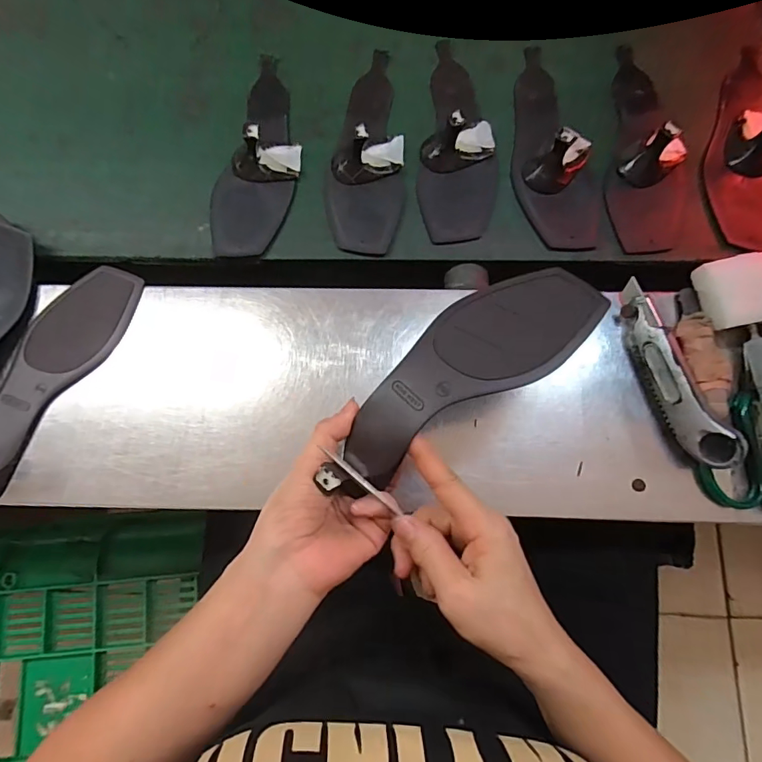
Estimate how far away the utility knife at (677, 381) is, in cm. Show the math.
Opposite edges: (619, 295), (733, 467)
Real size across the line of sight ≈ 16.6 cm
Size in pixels = √((733 - 619)² + (467 - 295)²) = 206 px
Focal length ≈ 470 px
Depth = focal length × real size / size in pixels = 470 × 16.6 / 206 = 37.9 cm
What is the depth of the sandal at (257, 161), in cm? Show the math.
Opposite edges: (280, 80), (216, 257)
Real size across the line of sight ≈ 18.4 cm
Size in pixels = √((280 - 216)² + (257 - 80)²) = 188 px
Depth = focal length × real size / size in pixels = 470 × 18.4 / 188 = 46.0 cm
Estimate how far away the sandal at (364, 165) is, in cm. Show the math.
Opposite edges: (374, 50), (374, 256)
Real size across the line of sight ≈ 20.1 cm
Size in pixels = 256 - 50 = 206 px
Depth = focal length × real size / size in pixels = 470 × 20.1 / 206 = 45.9 cm
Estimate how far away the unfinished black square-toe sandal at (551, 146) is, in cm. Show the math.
Opposite edges: (528, 46), (569, 251)
Real size across the line of sight ≈ 20.0 cm
Size in pixels = √((569 - 528)² + (251 - 46)²) = 209 px
Depth = focal length × real size / size in pixels = 470 × 20.0 / 209 = 45.0 cm
